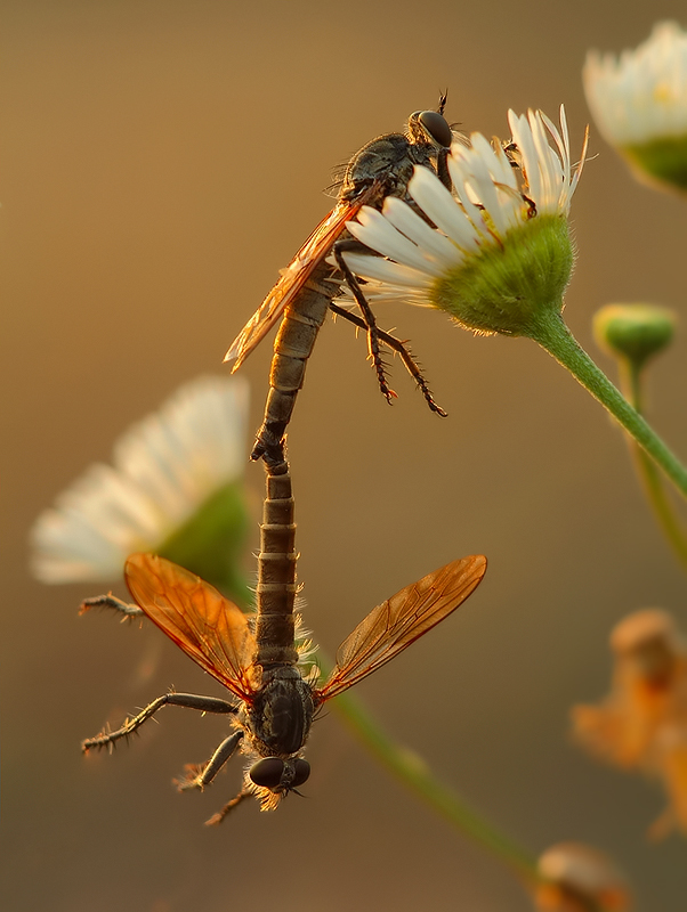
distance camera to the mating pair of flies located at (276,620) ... 7.6cm
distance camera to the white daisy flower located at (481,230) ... 6.8cm
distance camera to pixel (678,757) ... 7.6cm
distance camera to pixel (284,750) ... 7.3cm
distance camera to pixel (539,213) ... 6.8cm
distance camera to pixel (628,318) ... 8.1cm
